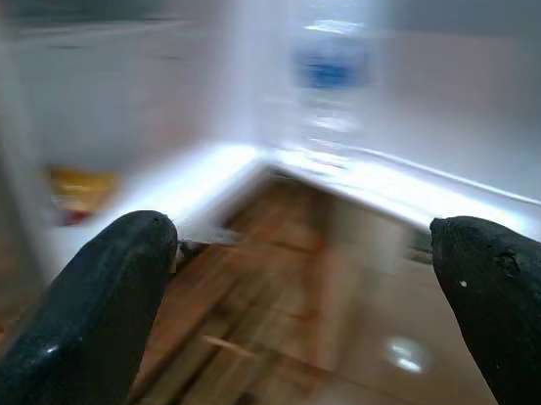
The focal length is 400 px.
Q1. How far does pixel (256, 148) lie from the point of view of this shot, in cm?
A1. ~46.8 centimeters.

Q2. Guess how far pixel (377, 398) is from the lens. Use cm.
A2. ~89.5 centimeters.

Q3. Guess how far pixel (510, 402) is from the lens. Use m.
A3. ~0.074 meters.

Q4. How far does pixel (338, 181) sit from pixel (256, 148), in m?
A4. ~0.114 meters.

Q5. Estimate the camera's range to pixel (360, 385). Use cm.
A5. ~90.7 centimeters.

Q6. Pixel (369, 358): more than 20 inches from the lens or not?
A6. Yes.

